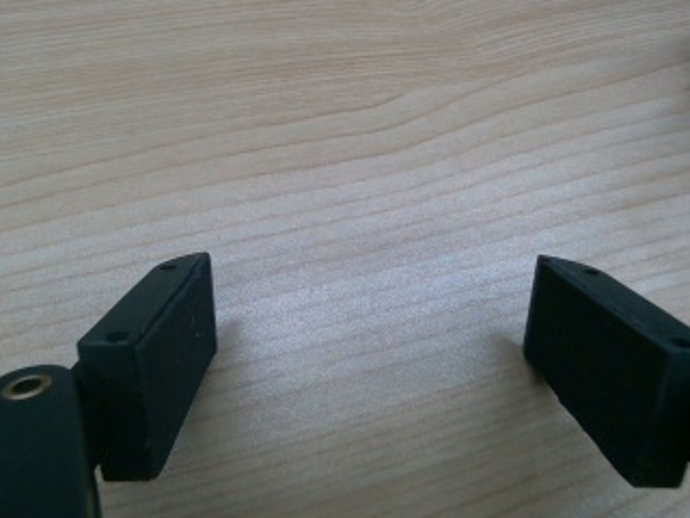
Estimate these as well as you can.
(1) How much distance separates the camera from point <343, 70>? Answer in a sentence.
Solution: The camera sees point <343, 70> at a depth of 0.152 m.
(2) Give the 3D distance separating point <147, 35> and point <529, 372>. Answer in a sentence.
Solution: A string stretched from point <147, 35> to point <529, 372> would measure 0.157 m.
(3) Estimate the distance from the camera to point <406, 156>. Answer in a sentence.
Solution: By my estimate, point <406, 156> is 0.137 m from the camera.
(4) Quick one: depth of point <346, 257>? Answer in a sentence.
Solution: The distance from the camera to point <346, 257> is 0.121 m.
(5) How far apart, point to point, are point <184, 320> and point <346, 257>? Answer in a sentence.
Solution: A string stretched from point <184, 320> to point <346, 257> would measure 0.053 m.
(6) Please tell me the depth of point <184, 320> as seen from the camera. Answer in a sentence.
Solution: The range from the camera to point <184, 320> is 0.076 m.
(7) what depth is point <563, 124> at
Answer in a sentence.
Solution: The camera is separated from point <563, 124> by 0.146 m.
